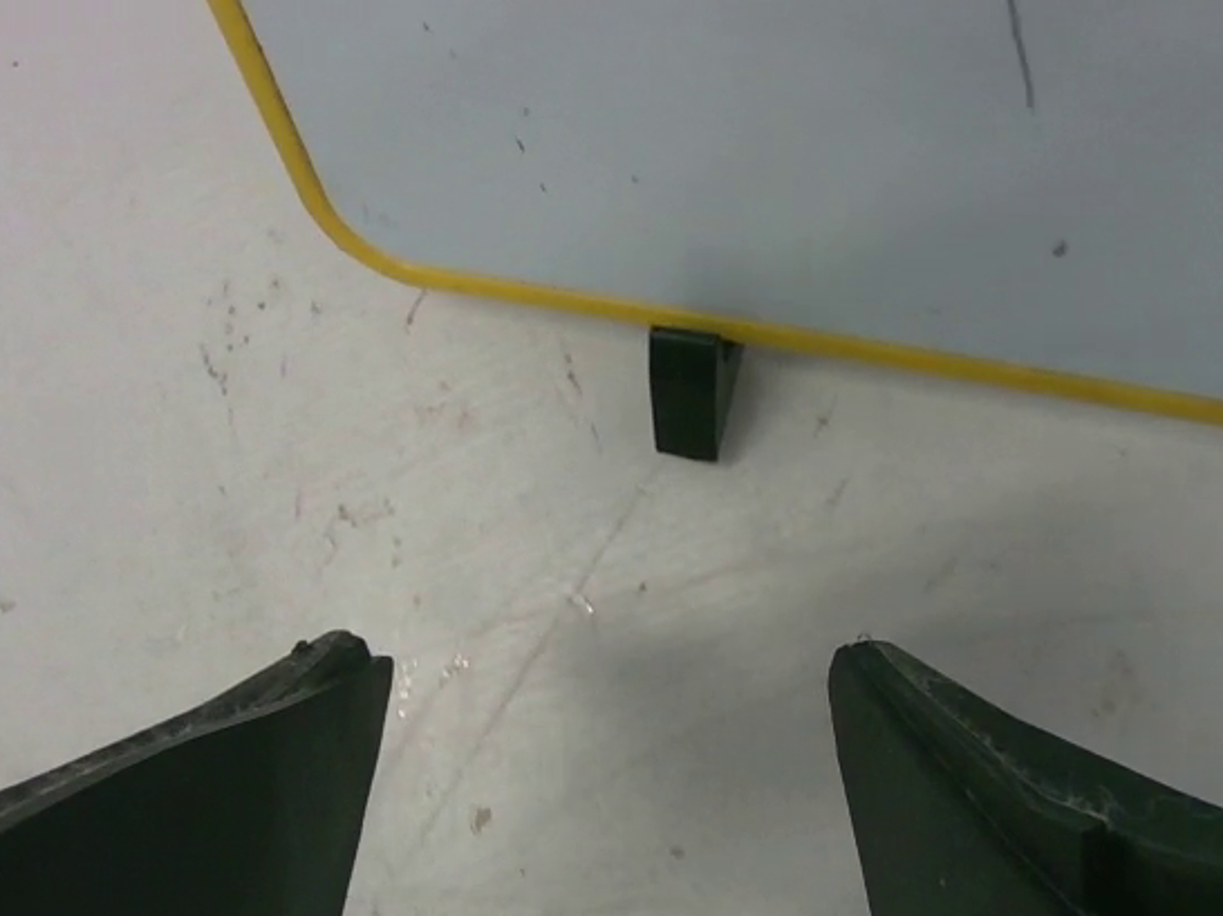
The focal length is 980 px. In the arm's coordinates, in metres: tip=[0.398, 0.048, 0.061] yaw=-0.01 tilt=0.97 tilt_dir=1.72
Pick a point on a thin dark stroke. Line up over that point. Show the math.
Thin dark stroke: pixel (1024, 57)
Spot straight below the gripper: (665, 644)
Gap right in the image ≈ 0.059 m
Gap up in the image ≈ 0.079 m
Image right, in the arm's axes = (cos(yaw), sin(yaw)) = (cos(-0.01), sin(-0.01)) = (1.000, -0.010)
Image up, in the arm's axes = (-sin(yaw), cos(yaw)) = (0.010, 1.000)
Move = gap right × image right + gap up × image up = 0.059 × (1.000, -0.010) + 0.079 × (0.010, 1.000) = (0.060, 0.078) m
New position = tip + move = (0.398, 0.048) + (0.060, 0.078) = (0.458, 0.126) m
Distance to move = √(0.060² + 0.078²) = 0.098 m
Already lined up (within 0.02 m)? 0.098 ≥ 0.02, so no
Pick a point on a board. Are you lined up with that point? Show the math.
Board: pixel (1201, 211)
Spot straight below the gripper: (665, 644)
Gap right in the image ≈ 0.086 m
Gap up in the image ≈ 0.063 m
Image right, in the arm's axes = (cos(yaw), sin(yaw)) = (cos(-0.01), sin(-0.01)) = (1.000, -0.010)
Image up, in the arm's axes = (-sin(yaw), cos(yaw)) = (0.010, 1.000)
Move = gap right × image right + gap up × image up = 0.086 × (1.000, -0.010) + 0.063 × (0.010, 1.000) = (0.087, 0.062) m
New position = tip + move = (0.398, 0.048) + (0.087, 0.062) = (0.485, 0.110) m
Distance to move = √(0.087² + 0.062²) = 0.107 m
Lined up (within 0.02 m)? 0.107 ≥ 0.02, so no
